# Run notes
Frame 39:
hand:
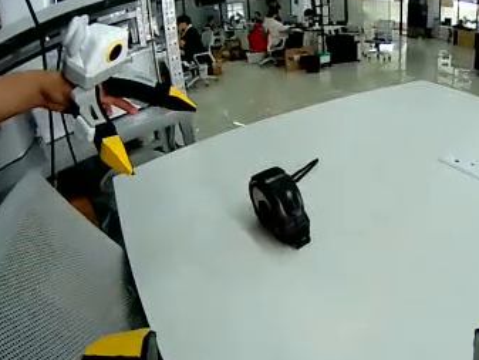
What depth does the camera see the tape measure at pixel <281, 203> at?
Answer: It's about 36.6 centimetres away.
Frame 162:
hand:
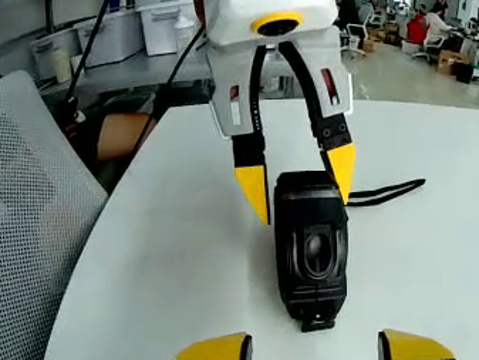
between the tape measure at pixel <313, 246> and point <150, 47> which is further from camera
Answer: Point <150, 47> lies farther out.
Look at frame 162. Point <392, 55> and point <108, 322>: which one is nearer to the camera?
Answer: Looks like point <108, 322>.
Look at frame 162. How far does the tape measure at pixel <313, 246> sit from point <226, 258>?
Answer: Around 10.0 centimetres.
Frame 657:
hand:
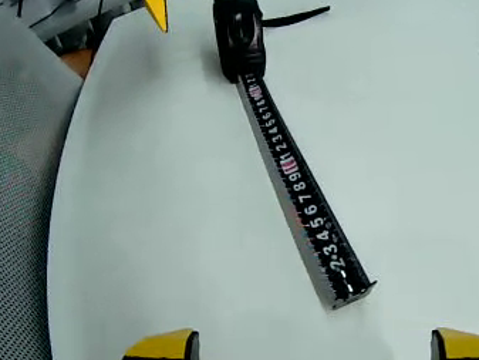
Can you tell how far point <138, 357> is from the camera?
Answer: Somewhere near 8.3 centimetres.
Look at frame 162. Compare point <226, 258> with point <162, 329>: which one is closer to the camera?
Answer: Point <162, 329> is closer to the camera.
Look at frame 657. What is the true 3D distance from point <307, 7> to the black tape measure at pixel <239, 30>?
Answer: ~22.9 centimetres
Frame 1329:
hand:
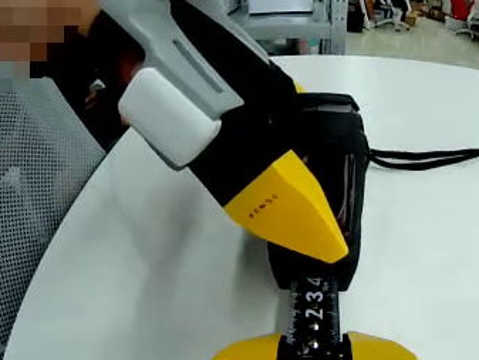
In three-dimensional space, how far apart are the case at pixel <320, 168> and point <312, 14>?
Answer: Close to 107.8 centimetres.
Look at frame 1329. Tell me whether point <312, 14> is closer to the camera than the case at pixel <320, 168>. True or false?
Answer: false
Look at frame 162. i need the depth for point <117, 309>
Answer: It's about 21.5 centimetres away.
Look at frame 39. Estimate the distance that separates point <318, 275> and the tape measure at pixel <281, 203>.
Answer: Roughly 9.8 centimetres in a straight line.
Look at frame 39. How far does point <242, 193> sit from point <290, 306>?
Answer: About 24.3 centimetres.
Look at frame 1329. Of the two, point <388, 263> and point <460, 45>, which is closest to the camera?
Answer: Point <388, 263> sits closer.
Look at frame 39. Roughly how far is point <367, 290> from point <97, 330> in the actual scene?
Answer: ~30.2 centimetres
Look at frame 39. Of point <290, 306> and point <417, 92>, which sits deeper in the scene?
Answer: Point <417, 92> is further away.
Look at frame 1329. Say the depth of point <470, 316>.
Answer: Depth: 11.5 centimetres.
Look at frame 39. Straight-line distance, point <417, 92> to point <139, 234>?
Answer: Roughly 96.2 centimetres.
